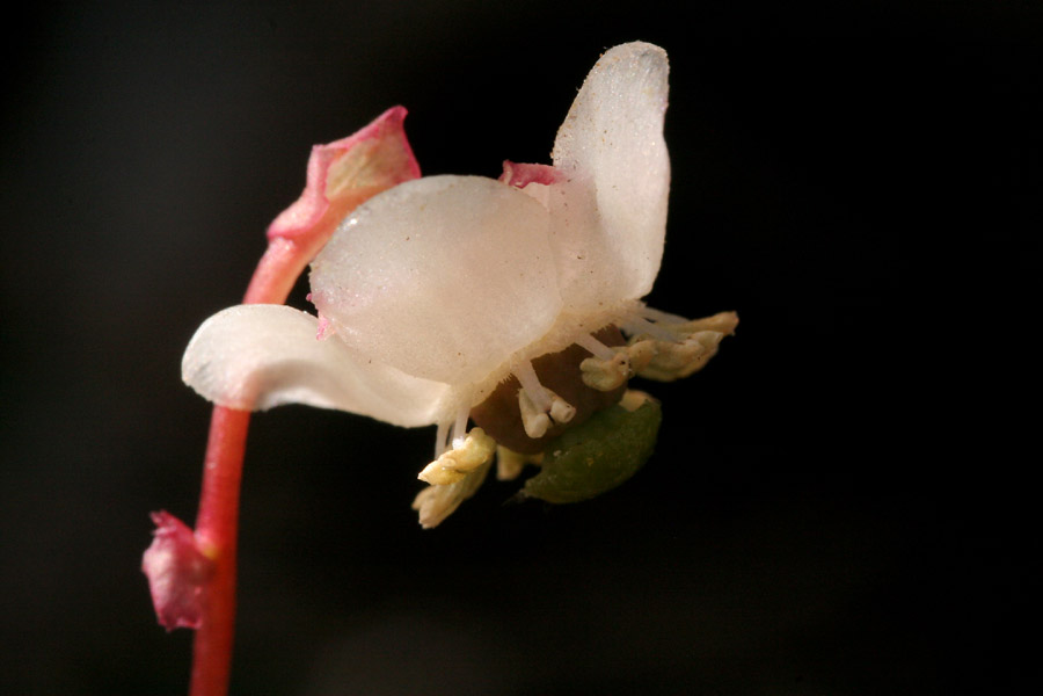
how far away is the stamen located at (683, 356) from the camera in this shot 1.7 inches
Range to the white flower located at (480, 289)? 1.6 inches
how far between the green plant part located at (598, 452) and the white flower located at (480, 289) 0.2 inches
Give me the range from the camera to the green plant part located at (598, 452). 1.7 inches
